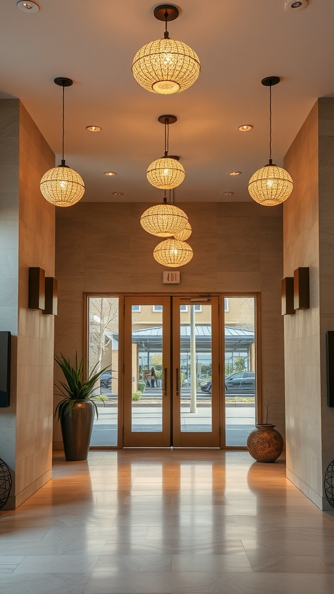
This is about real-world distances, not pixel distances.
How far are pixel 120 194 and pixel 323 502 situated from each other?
212 inches

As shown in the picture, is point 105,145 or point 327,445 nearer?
point 327,445

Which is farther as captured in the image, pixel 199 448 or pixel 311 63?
pixel 199 448

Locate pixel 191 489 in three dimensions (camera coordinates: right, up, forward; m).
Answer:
(0.25, -2.02, 6.26)

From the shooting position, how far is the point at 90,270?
936 cm

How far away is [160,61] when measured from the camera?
3.45 meters

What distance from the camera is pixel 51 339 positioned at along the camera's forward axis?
706cm

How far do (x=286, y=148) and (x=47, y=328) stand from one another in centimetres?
354

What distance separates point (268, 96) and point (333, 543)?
13.0 feet

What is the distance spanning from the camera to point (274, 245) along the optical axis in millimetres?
9391

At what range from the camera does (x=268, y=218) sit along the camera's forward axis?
942cm

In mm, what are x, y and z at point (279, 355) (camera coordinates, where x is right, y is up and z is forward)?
(1737, -902, 9219)

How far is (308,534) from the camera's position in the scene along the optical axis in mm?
4652

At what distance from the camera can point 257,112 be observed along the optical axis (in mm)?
6070

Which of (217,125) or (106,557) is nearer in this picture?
(106,557)

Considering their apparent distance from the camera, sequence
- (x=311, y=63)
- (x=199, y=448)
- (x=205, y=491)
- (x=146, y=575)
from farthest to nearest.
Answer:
(x=199, y=448) > (x=205, y=491) > (x=311, y=63) > (x=146, y=575)

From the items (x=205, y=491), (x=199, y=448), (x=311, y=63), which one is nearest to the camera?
(x=311, y=63)

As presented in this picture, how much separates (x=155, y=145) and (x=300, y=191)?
181 centimetres

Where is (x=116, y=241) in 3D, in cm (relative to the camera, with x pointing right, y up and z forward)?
(-79, 88, 940)

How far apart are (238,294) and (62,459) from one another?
12.0ft

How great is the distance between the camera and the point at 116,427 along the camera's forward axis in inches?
364

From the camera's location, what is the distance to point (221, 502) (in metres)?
5.67

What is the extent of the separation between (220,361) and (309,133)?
431cm
